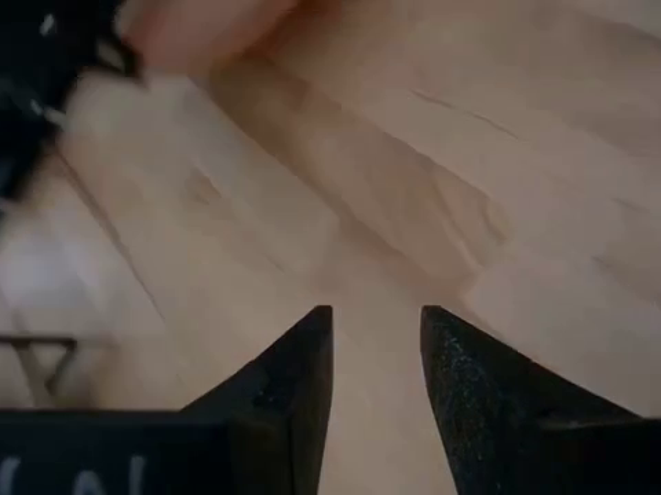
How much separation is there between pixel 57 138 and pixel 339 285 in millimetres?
360

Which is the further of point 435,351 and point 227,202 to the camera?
point 227,202

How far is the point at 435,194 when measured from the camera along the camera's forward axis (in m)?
0.218

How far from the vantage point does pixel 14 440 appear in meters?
0.035

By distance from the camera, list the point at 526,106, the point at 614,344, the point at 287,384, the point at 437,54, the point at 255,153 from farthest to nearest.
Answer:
the point at 255,153
the point at 437,54
the point at 526,106
the point at 614,344
the point at 287,384

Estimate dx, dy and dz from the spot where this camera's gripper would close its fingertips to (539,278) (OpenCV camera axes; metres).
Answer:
(0.074, -0.007, 0.075)

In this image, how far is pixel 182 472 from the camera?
35mm

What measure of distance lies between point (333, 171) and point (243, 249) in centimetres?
7.5

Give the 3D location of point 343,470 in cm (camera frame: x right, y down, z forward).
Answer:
(0.6, 10.6, 20.9)

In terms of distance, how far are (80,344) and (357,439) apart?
246 millimetres

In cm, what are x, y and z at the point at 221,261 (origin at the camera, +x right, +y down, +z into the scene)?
(-6.9, 0.9, 28.5)

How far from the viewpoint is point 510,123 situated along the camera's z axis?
0.206 meters

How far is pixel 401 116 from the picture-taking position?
0.239m

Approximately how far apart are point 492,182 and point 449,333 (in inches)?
5.41

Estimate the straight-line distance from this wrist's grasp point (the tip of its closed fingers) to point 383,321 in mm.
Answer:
110

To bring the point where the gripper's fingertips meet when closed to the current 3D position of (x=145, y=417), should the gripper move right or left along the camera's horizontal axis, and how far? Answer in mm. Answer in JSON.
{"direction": "left", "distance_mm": 29}

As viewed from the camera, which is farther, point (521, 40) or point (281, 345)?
point (521, 40)

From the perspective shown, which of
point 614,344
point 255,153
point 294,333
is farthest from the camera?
point 255,153

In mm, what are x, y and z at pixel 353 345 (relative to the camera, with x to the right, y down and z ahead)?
(11, 49, 222)

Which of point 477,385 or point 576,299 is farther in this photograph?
point 576,299

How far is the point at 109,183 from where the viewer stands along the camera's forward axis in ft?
1.225

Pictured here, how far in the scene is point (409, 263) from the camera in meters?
0.217

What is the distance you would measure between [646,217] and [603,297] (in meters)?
0.035

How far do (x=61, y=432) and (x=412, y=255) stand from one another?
0.631ft

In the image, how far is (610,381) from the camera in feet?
0.532

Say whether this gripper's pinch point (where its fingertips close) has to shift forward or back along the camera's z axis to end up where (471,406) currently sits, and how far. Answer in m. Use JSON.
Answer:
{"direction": "back", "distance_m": 0.034}

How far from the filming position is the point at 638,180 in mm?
173
